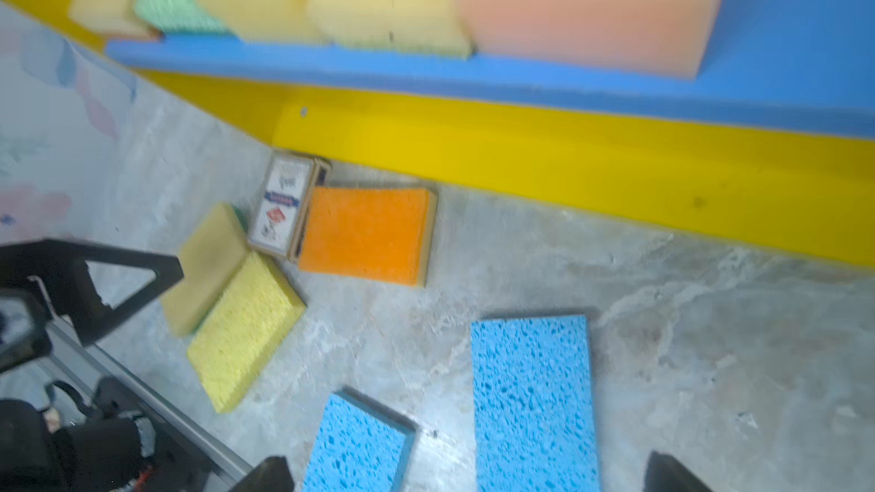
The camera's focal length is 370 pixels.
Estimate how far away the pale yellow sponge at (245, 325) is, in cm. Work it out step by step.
Actual size ≈ 12.3 cm
Edge pixels: (203, 386), (282, 274)
Size in the image = √((282 - 203)² + (386 - 274)²) = 137 px
Distance = focal length · actual size / size in the image = 370 · 12.3 / 137 = 33.2 cm
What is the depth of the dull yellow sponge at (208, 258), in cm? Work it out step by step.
Actual size ≈ 12.0 cm
Edge pixels: (166, 321), (237, 217)
Size in the image = √((237 - 166)² + (321 - 217)²) = 126 px
Distance = focal length · actual size / size in the image = 370 · 12.0 / 126 = 35.2 cm
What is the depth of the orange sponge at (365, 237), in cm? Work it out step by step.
Actual size ≈ 6.6 cm
Edge pixels: (361, 277), (372, 189)
Size in the image = √((372 - 361)² + (277 - 189)²) = 89 px
Distance = focal length · actual size / size in the image = 370 · 6.6 / 89 = 27.4 cm
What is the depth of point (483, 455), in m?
0.24
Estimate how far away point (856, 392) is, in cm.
18.9
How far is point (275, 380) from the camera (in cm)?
33.5
